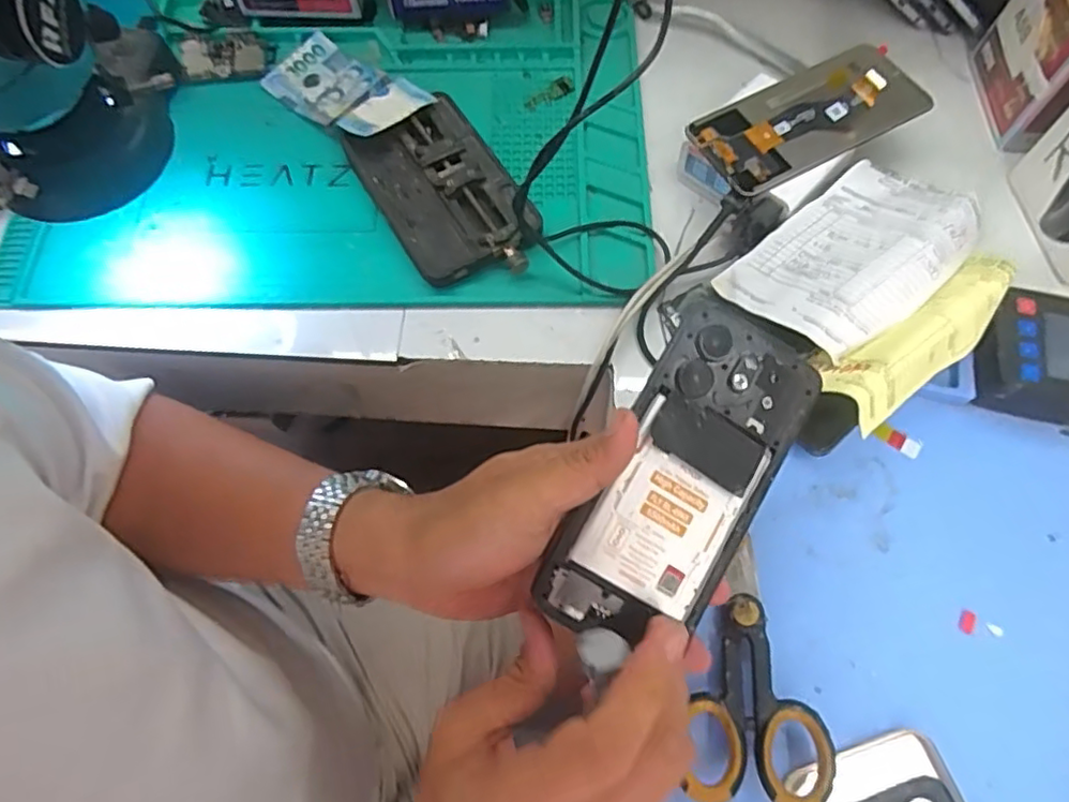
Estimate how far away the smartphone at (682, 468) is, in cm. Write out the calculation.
Edge pixels: (751, 314), (581, 632)
Physical size across the line of sight: about 16.9 cm
Size in pixels = sqrt((751 - 581)^2 + (632 - 314)^2) = 361 px
Focal length: about 660 px
Depth = focal length * physical size / size in pixels = 660 * 16.9 / 361 = 30.9 cm
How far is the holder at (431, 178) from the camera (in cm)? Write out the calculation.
Edge pixels: (412, 113), (511, 265)
Physical size across the line of sight: about 12.5 cm
Size in pixels = sqrt((511 - 412)^2 + (265 - 113)^2) = 181 px
Depth = focal length * physical size / size in pixels = 660 * 12.5 / 181 = 45.6 cm
